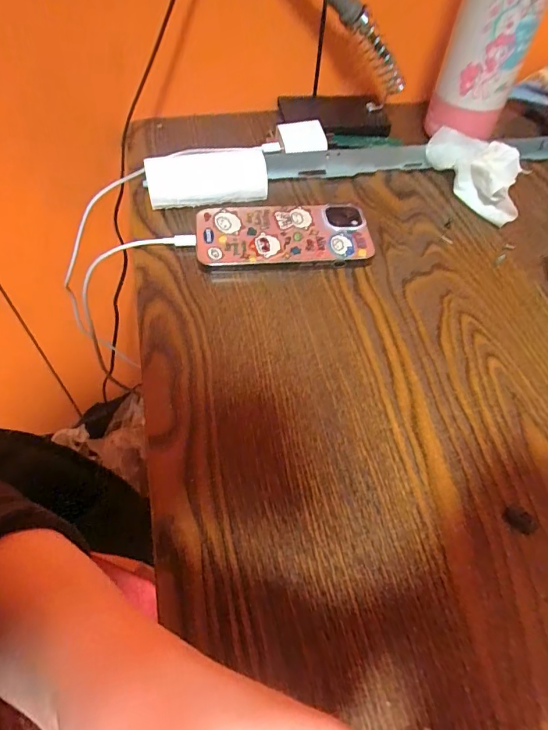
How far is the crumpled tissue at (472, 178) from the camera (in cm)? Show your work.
Edges: (427, 143), (518, 215)
Physical size: about 10.4 cm
Size in pixels = sqrt((518 - 427)^2 + (215 - 143)^2) = 116 px
Focal length: about 440 px
Distance = focal length * physical size / size in pixels = 440 * 10.4 / 116 = 39.4 cm
